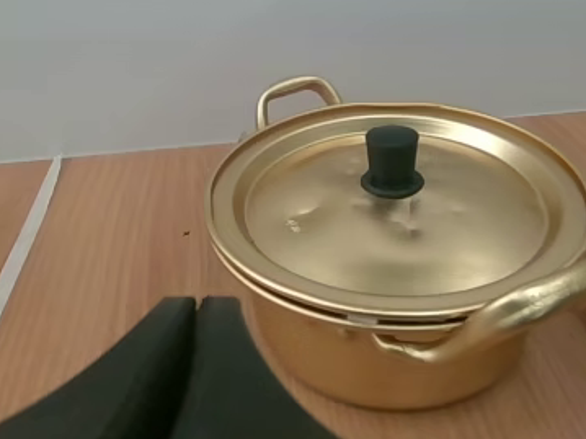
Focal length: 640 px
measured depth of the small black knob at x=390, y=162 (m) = 0.273
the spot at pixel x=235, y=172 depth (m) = 0.311
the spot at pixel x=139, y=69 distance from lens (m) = 0.455
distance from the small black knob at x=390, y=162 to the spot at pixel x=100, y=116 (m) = 0.282
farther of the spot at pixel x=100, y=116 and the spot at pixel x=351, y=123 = spot at pixel x=100, y=116
